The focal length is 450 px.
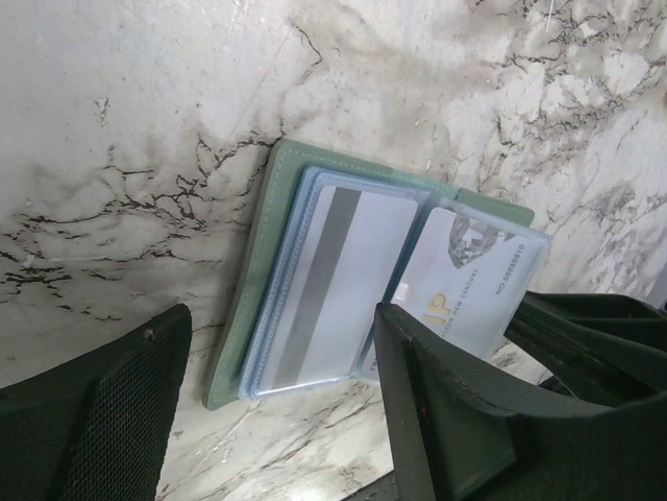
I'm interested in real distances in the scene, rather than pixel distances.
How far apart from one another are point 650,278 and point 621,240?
0.786 ft

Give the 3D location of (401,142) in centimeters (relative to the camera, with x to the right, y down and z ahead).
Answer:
(2.7, -4.4, 18.6)

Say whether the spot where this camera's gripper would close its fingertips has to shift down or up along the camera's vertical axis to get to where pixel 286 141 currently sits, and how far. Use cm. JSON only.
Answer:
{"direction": "up", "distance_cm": 5.5}

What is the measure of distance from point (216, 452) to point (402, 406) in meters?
0.112

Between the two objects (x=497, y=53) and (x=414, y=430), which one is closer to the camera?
(x=414, y=430)

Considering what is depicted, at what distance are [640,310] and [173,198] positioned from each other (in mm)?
238

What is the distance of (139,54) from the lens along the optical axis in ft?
0.353

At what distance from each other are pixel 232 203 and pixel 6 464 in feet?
0.328

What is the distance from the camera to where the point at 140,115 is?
0.373 ft

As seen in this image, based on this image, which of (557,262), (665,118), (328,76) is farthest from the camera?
(665,118)

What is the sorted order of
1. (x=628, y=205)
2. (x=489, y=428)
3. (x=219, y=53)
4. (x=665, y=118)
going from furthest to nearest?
(x=628, y=205)
(x=665, y=118)
(x=219, y=53)
(x=489, y=428)

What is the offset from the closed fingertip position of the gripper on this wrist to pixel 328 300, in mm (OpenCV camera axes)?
(15, -1, 32)

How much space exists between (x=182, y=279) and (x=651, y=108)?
0.385 meters

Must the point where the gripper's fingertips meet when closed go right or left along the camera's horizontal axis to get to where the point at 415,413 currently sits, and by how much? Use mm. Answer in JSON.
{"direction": "right", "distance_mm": 35}

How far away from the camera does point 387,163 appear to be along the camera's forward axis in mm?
185

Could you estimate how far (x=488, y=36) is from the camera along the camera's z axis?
195 millimetres

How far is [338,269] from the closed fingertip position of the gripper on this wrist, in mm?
36

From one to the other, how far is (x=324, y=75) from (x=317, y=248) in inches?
2.31

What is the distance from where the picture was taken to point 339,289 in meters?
0.182

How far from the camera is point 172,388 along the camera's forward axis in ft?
0.404

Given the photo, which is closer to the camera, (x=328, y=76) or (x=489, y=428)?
(x=489, y=428)

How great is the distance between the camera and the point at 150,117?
0.378ft

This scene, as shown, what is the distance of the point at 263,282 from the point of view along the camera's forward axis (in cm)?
16.0

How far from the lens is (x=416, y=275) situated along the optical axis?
202 mm

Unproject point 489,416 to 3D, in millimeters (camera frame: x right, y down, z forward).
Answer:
(21, 23, 62)

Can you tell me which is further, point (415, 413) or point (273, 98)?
point (273, 98)

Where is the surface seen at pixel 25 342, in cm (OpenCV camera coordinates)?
(-8.4, 2.5, 11.6)
